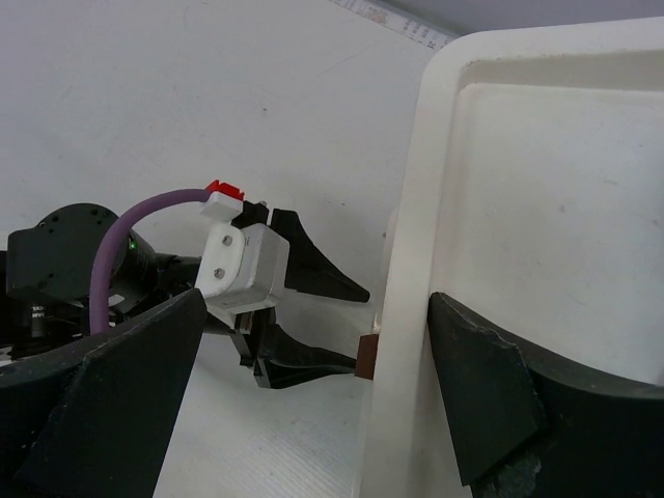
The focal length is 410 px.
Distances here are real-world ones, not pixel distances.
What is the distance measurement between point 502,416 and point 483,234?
0.273 ft

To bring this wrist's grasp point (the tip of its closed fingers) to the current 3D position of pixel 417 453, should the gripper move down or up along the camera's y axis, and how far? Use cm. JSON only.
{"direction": "down", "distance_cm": 4.9}

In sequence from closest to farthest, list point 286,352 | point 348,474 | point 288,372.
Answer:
point 286,352, point 288,372, point 348,474

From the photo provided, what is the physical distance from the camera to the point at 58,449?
71 mm

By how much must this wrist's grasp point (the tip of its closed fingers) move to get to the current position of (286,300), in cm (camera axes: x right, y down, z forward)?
(-3.9, 2.8, 25.4)

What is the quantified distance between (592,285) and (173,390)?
0.15 metres

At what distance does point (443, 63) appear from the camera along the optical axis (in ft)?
0.54

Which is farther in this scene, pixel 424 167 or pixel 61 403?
pixel 424 167

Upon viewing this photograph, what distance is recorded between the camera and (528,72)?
163 mm

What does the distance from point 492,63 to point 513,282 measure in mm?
88

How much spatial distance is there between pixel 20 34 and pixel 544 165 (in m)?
0.70

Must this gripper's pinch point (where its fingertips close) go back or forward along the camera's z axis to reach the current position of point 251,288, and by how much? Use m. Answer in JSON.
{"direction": "forward", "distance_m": 0.054}

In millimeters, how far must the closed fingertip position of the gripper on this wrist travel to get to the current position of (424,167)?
65

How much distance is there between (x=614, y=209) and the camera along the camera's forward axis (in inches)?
5.93

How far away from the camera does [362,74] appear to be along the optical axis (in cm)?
46.3

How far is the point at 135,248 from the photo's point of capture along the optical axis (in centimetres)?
23.4

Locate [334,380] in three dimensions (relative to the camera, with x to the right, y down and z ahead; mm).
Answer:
(2, 116, 377)

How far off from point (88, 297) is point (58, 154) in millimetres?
387

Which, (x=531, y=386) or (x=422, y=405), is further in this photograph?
(x=422, y=405)

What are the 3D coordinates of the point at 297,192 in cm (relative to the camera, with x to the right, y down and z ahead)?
(-3.8, -6.7, 43.4)

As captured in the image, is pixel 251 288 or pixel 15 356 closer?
pixel 251 288

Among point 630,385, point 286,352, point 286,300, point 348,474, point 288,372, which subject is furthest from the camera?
point 286,300

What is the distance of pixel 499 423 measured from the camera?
0.286ft

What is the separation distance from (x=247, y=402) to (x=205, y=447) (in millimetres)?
56

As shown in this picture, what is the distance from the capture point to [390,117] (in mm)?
443

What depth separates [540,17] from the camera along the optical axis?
40.6cm

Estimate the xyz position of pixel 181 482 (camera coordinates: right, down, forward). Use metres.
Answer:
(-0.139, 0.210, 0.370)
